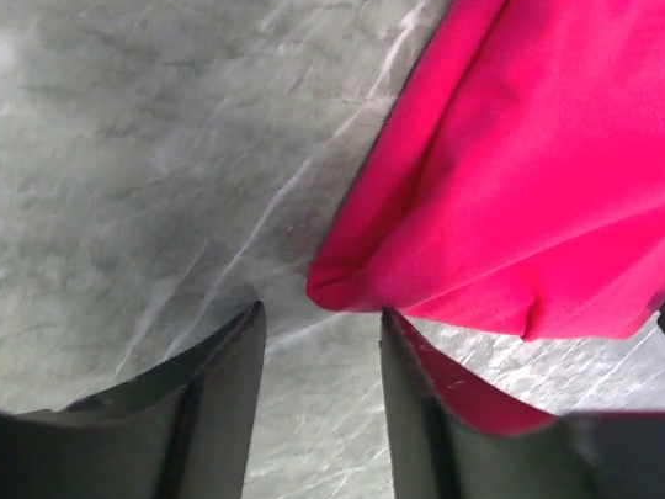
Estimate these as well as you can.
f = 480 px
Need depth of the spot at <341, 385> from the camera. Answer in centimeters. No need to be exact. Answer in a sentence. The range from the camera to the spot at <341, 385> is 19 centimeters.
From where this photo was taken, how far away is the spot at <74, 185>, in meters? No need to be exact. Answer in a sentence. The range from the camera to the spot at <74, 185> is 0.11 meters.
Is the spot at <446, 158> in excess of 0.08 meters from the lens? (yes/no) Yes
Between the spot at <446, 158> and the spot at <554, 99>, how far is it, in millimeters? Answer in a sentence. The spot at <554, 99> and the spot at <446, 158> are 34 millimeters apart.
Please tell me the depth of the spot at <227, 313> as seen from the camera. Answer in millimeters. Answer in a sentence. From the viewpoint of this photo, the spot at <227, 313> is 146 millimeters away.
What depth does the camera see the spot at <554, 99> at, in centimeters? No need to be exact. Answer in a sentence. Seen from the camera, the spot at <554, 99> lies at a depth of 13 centimeters.
